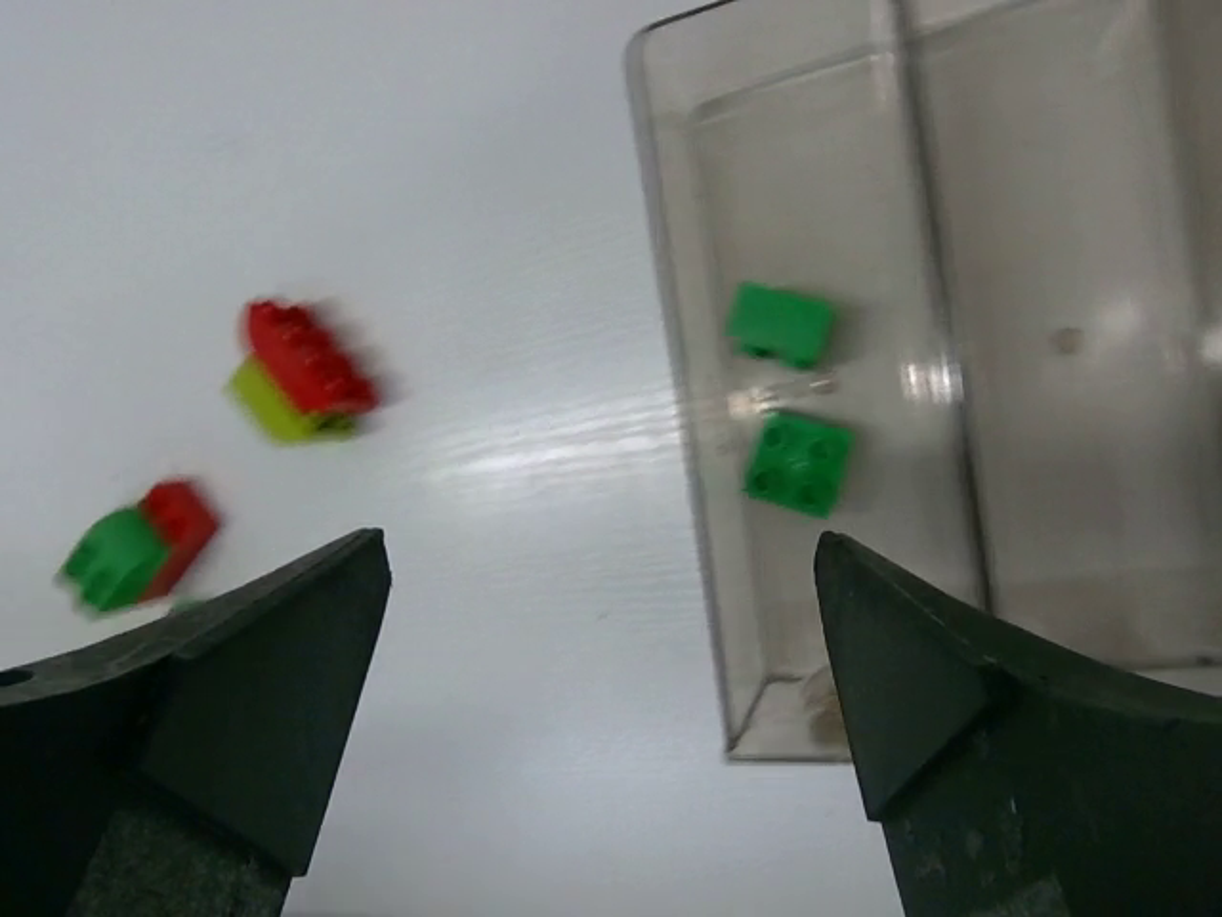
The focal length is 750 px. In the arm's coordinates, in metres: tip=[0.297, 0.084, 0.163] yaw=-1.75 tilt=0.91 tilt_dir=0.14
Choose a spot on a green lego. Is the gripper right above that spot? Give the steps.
Green lego: at (799, 463)
Spot straight below the gripper: (747, 499)
Offset right in the picture: about 0.018 m
Offset up in the picture: about 0.013 m
Picture right, in the arm's axes = (cos(yaw), sin(yaw)) = (cos(-1.75), sin(-1.75)) = (-0.178, -0.984)
Picture up, in the arm's axes = (-sin(yaw), cos(yaw)) = (0.984, -0.178)
Move = offset right * picture right + offset up * picture up = 0.018 * (-0.178, -0.984) + 0.013 * (0.984, -0.178) = (0.010, -0.020) m
Target = tip + move = (0.297, 0.084) + (0.010, -0.020) = (0.307, 0.064) m
Length of the move = sqrt(0.010^2 + (-0.020)^2) = 0.022 m
Lined up (within 0.02 m)? 0.022 >= 0.02, so no
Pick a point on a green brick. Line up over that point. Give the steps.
Green brick: at (111, 564)
Spot straight below the gripper: (747, 499)
Offset right in the picture: about -0.298 m
Offset up in the picture: about -0.039 m
Picture right, in the arm's axes = (cos(yaw), sin(yaw)) = (cos(-1.75), sin(-1.75)) = (-0.178, -0.984)
Picture up, in the arm's axes = (-sin(yaw), cos(yaw)) = (0.984, -0.178)
Move = offset right * picture right + offset up * picture up = -0.298 * (-0.178, -0.984) + (-0.039) * (0.984, -0.178) = (0.015, 0.300) m
Target = tip + move = (0.297, 0.084) + (0.015, 0.300) = (0.312, 0.384) m
Length of the move = sqrt(0.015^2 + 0.300^2) = 0.300 m
Lined up to begin with (within 0.02 m)? 0.300 >= 0.02, so no
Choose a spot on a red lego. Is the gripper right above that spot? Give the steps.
Red lego: at (302, 358)
Spot straight below the gripper: (747, 499)
Offset right in the picture: about -0.186 m
Offset up in the picture: about 0.055 m
Picture right, in the arm's axes = (cos(yaw), sin(yaw)) = (cos(-1.75), sin(-1.75)) = (-0.178, -0.984)
Picture up, in the arm's axes = (-sin(yaw), cos(yaw)) = (0.984, -0.178)
Move = offset right * picture right + offset up * picture up = -0.186 * (-0.178, -0.984) + 0.055 * (0.984, -0.178) = (0.087, 0.173) m
Target = tip + move = (0.297, 0.084) + (0.087, 0.173) = (0.384, 0.257) m
Length of the move = sqrt(0.087^2 + 0.173^2) = 0.194 m
Lined up (within 0.02 m)? 0.194 >= 0.02, so no
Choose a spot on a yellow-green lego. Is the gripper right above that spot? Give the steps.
Yellow-green lego: at (252, 386)
Spot straight below the gripper: (747, 499)
Offset right in the picture: about -0.214 m
Offset up in the picture: about 0.044 m
Picture right, in the arm's axes = (cos(yaw), sin(yaw)) = (cos(-1.75), sin(-1.75)) = (-0.178, -0.984)
Picture up, in the arm's axes = (-sin(yaw), cos(yaw)) = (0.984, -0.178)
Move = offset right * picture right + offset up * picture up = -0.214 * (-0.178, -0.984) + 0.044 * (0.984, -0.178) = (0.081, 0.203) m
Target = tip + move = (0.297, 0.084) + (0.081, 0.203) = (0.378, 0.287) m
Length of the move = sqrt(0.081^2 + 0.203^2) = 0.219 m
Lined up (within 0.02 m)? 0.219 >= 0.02, so no
